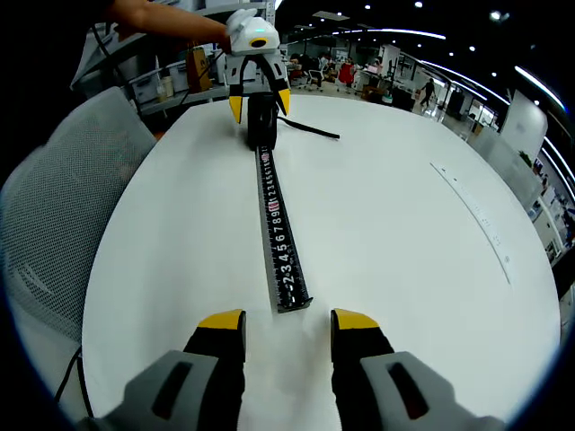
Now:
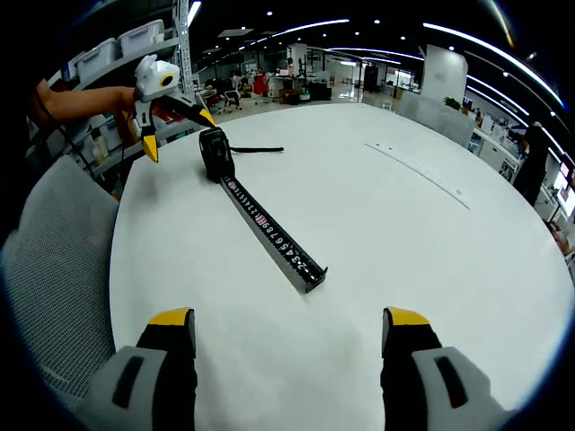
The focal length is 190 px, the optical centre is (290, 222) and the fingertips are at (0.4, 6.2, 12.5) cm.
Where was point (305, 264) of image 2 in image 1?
[293, 280]
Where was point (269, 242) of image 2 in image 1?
[268, 236]
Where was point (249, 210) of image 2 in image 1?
[267, 190]
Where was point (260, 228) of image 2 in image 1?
[267, 215]
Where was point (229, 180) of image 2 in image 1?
[265, 150]
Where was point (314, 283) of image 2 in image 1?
[291, 308]
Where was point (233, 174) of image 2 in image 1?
[271, 146]
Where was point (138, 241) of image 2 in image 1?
[156, 186]
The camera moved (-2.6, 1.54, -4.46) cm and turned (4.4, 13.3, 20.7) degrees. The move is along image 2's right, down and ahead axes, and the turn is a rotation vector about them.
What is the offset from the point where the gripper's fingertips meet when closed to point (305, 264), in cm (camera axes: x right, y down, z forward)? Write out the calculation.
Same point in image 1: (293, 280)
Lens distortion: small
With the camera's turn undone = (293, 280) rotated by (-4.4, -13.3, -20.7) degrees = (273, 300)
Disparity in y = 300 - 264 = 36 px
Pixels from centre = 300 - 222 = 78 px
Depth = (focal length * move down - pixels from centre * move ahead) / disparity = (190 * 1.54 - 78 * (-4.46)) / 36 = (292.6 - (-347.88)) / 36 = 640.48 / 36 = 17.8 cm
Right of the camera = (x - centre x) * depth / focal length = (305 - 290) * 17.8 / 190 = 1.4 cm
Down from the camera = (y - centre y) * depth / focal length = (264 - 222) * 17.8 / 190 = 3.9 cm
From the fingertips = (right, down, depth) - fingertips = (1.4, 3.9, 17.8) - (0.4, 6.2, 12.5) = (1.0, -2.3, 5.3) cm
Between the fingers? no
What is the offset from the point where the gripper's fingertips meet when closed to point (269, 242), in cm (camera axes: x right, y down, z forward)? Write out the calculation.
Same point in image 1: (268, 236)
Lens distortion: small
With the camera's turn undone = (268, 236) rotated by (-4.4, -13.3, -20.7) degrees = (231, 267)
Disparity in x = 231 - 269 = -38 px
Pixels from centre = 231 - 290 = -59 px
Depth = (focal length * move right - pixels from centre * move ahead) / disparity = (190 * (-2.6) - (-59) * (-4.46)) / (-38) = (-494 - 263.14) / (-38) = -757.14 / (-38) = 19.9 cm
Right of the camera = (x - centre x) * depth / focal length = (269 - 290) * 19.9 / 190 = -2.2 cm
Down from the camera = (y - centre y) * depth / focal length = (242 - 222) * 19.9 / 190 = 2.1 cm
From the fingertips = (right, down, depth) - fingertips = (-2.2, 2.1, 19.9) - (0.4, 6.2, 12.5) = (-2.6, -4.1, 7.4) cm
Between the fingers? no
